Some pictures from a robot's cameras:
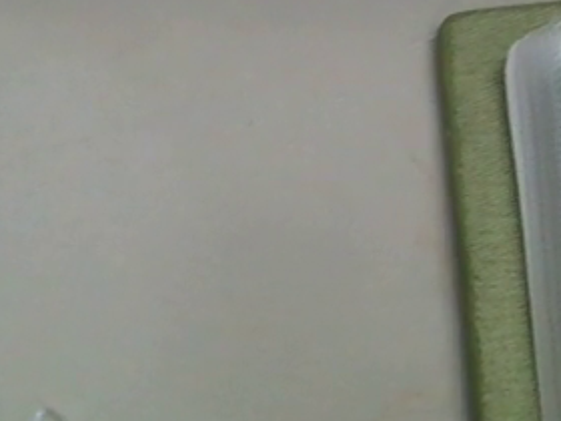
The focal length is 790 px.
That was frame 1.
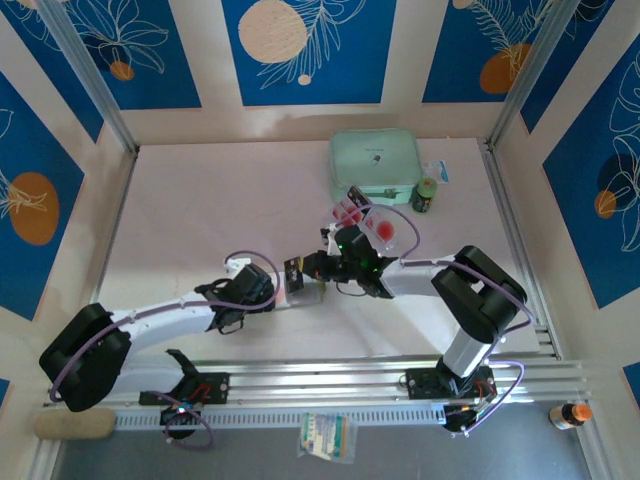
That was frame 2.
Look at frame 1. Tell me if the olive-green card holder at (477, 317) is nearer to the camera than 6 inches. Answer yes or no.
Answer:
Yes
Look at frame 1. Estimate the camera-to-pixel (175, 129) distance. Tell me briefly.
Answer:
About 4.3 inches.
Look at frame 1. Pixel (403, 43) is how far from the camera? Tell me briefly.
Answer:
Approximately 4.4 inches.
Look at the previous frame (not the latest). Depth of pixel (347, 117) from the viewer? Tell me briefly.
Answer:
About 4.4 inches.
